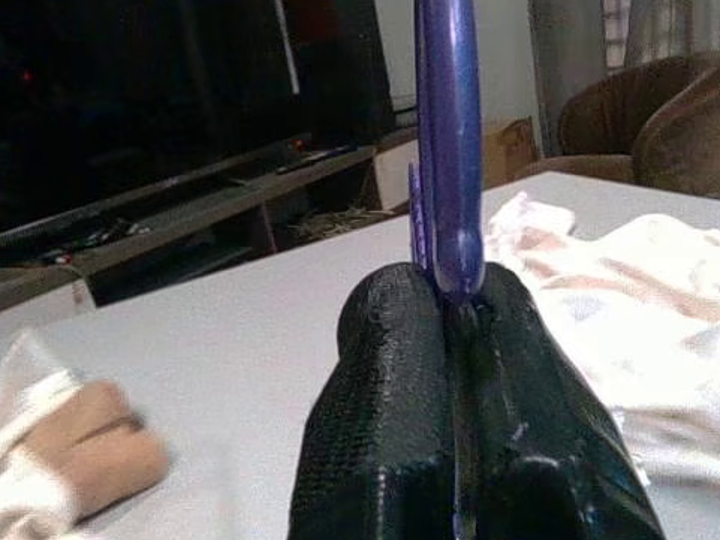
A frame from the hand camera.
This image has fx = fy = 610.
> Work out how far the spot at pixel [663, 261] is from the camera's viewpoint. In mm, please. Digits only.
487
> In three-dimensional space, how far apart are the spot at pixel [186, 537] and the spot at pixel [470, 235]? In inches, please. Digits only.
12.2
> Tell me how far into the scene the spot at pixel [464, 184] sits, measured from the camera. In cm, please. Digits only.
7.7
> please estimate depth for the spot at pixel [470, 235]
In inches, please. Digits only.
3.1
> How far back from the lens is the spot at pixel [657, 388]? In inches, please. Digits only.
12.2
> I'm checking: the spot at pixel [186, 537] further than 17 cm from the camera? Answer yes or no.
yes
